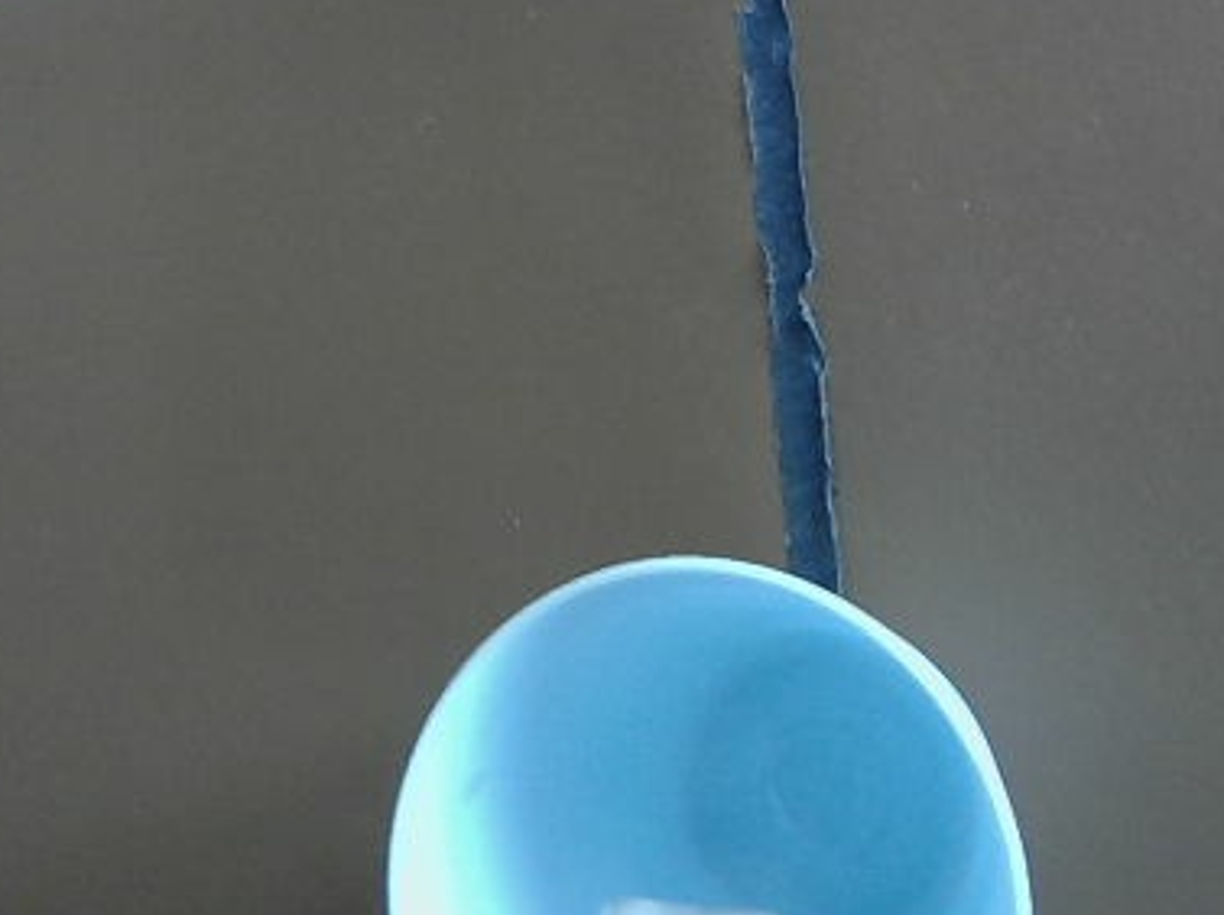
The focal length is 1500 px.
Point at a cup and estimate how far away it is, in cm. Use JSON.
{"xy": [712, 793], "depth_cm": 24.1}
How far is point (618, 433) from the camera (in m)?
0.274
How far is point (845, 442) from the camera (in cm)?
26.1
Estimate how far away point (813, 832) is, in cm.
24.1
